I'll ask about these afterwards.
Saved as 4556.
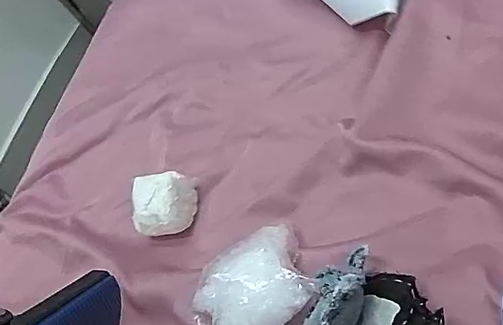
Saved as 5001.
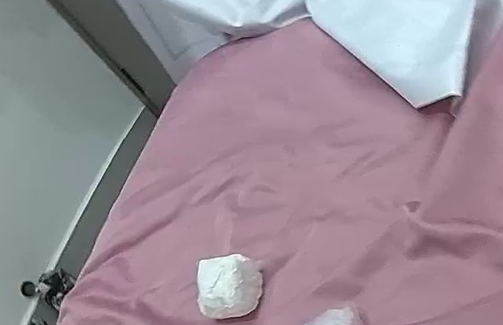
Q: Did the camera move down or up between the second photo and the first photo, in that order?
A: Down
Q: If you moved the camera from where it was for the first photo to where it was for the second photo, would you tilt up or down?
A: Up
